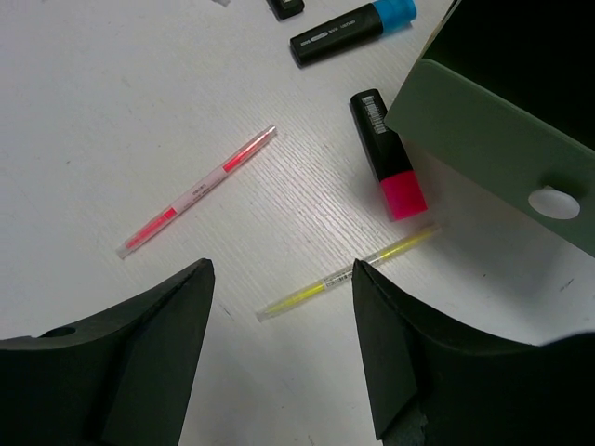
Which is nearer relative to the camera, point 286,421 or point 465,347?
point 465,347

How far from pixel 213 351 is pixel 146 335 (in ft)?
0.646

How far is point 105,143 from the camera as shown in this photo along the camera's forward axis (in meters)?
0.288

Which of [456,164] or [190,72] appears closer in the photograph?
[456,164]

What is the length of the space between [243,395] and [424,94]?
0.754 feet

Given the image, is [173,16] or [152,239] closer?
[152,239]

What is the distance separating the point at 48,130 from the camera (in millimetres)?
288

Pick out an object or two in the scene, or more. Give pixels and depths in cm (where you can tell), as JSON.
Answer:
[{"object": "thin yellow pen", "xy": [349, 272]}, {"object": "pink highlighter", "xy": [388, 169], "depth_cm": 27.5}]

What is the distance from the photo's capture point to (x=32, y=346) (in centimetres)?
6.1

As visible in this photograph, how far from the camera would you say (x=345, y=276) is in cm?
27.2

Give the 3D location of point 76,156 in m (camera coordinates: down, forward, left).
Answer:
(-0.057, 0.286, 0.175)

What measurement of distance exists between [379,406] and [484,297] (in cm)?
21.3

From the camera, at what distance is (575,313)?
0.278 m

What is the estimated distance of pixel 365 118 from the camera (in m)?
0.283

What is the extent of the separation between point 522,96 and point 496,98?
0.091 metres

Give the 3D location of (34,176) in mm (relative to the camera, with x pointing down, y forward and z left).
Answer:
(-41, 283, 207)

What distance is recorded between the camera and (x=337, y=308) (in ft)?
0.900

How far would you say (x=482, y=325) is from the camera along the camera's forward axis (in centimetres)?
27.5
